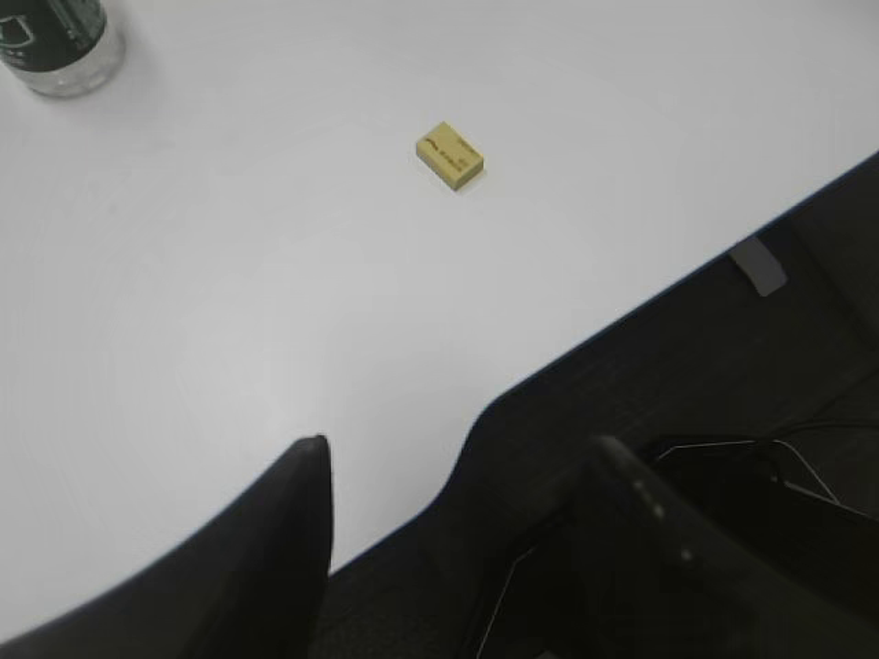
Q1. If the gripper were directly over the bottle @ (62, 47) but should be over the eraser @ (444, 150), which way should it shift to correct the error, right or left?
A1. right

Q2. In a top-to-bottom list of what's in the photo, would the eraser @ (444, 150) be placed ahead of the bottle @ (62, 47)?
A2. no

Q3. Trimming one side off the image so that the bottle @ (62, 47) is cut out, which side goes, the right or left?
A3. left

